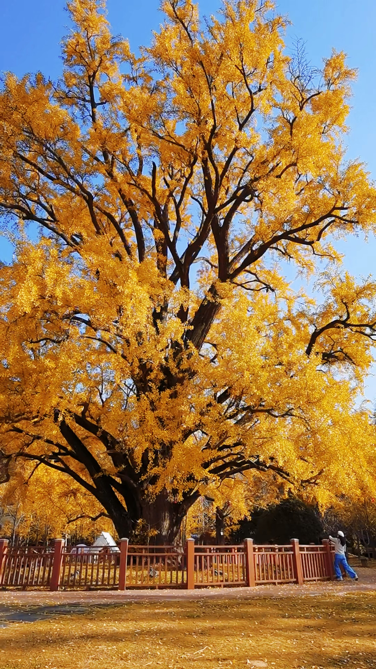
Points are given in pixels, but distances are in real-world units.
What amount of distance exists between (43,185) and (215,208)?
5.41m

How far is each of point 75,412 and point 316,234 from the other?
8.84 metres

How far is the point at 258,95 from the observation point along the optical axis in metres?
13.2

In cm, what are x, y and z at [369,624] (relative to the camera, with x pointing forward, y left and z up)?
(599, -237, -378)

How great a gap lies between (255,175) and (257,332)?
5384 millimetres

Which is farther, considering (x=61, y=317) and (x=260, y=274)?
(x=260, y=274)

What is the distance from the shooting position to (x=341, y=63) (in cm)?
1333

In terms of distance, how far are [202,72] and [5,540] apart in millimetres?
12827

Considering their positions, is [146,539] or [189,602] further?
[146,539]

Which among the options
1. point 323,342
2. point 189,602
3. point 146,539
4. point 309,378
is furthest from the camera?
point 323,342

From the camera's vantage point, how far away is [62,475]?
18.1m

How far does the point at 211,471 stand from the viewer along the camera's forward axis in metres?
12.5

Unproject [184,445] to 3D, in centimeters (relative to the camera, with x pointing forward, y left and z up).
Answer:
(1020, 7, -246)

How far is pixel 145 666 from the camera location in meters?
4.07

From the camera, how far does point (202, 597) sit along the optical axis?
8586 mm

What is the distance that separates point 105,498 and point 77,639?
27.0 ft

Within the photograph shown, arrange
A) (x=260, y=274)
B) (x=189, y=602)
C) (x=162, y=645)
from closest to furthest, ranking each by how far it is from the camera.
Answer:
(x=162, y=645) < (x=189, y=602) < (x=260, y=274)

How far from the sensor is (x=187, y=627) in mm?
5695

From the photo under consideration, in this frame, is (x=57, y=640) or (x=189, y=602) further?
(x=189, y=602)

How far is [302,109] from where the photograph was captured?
13.3m

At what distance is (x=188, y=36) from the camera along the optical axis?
1315cm

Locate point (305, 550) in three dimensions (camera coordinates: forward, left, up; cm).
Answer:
(1241, -317, -584)

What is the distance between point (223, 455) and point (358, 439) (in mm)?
3370
